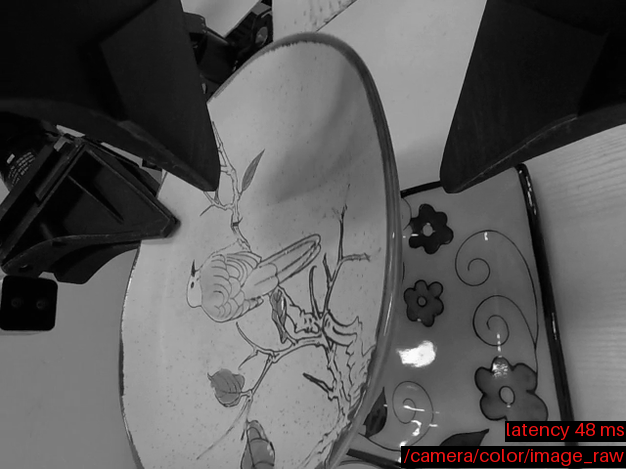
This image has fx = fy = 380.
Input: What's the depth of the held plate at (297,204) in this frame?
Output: Approximately 6.0 inches.
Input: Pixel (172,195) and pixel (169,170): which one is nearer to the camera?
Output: Pixel (169,170).
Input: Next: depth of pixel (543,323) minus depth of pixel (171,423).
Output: Approximately 2.3 inches.
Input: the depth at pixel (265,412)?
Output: Approximately 5.4 inches.
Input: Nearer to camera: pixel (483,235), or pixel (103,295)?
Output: Pixel (483,235).
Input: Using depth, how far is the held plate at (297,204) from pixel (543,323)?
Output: Approximately 7.1 inches.
